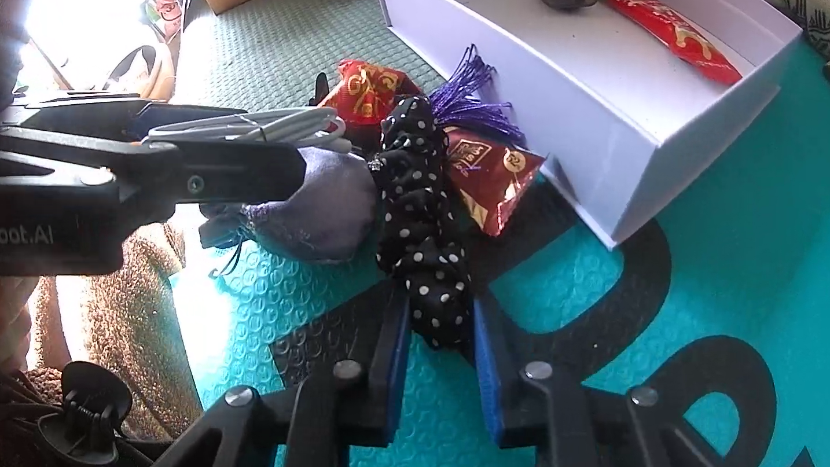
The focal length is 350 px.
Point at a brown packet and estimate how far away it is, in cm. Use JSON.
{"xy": [491, 173], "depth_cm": 13.5}
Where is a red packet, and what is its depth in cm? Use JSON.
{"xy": [684, 40], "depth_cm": 17.0}
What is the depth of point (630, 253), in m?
0.13
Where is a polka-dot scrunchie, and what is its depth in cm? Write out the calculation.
Position in the image: (420, 252)
Opposite edges: (380, 230), (453, 218)
Size in pixels = sqrt((453 - 380)^2 + (230 - 218)^2) = 74 px
Physical size ≈ 2.7 cm
Depth = focal length * physical size / size in pixels = 350 * 2.7 / 74 = 12.8 cm
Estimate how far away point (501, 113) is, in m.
0.16
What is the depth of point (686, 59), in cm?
17.2
